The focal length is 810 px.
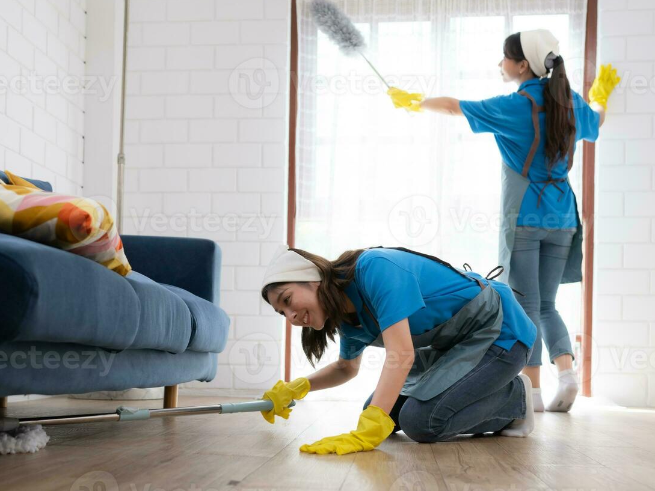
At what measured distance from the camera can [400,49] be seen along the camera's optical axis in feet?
13.7

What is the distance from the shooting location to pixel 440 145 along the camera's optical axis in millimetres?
4097

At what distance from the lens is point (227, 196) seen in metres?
4.18

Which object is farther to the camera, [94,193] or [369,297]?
[94,193]

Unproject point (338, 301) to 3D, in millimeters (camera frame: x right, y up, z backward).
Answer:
(25, -134, -1926)

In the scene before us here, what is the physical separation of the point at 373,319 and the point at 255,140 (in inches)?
92.7

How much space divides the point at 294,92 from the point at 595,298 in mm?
1842

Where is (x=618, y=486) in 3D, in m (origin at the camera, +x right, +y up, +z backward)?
(0.50, -0.41, -1.41)

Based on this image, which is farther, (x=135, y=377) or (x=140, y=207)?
(x=140, y=207)

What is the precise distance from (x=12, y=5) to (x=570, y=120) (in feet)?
7.64

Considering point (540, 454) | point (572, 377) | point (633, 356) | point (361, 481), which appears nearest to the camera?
point (361, 481)

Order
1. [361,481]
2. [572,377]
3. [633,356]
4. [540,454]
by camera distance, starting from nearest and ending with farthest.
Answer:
[361,481] < [540,454] < [572,377] < [633,356]

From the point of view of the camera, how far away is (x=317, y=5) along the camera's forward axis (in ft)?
13.0

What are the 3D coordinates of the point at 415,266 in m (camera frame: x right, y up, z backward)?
(0.22, -0.05, -2.08)

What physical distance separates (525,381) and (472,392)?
0.24 meters

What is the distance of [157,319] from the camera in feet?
6.57

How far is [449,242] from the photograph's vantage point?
4079mm

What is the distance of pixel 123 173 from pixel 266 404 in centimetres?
226

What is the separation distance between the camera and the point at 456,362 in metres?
2.12

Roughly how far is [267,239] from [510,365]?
2179mm

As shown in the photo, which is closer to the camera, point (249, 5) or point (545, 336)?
point (545, 336)

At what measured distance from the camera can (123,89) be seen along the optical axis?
4039 millimetres

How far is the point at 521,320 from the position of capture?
2.23m
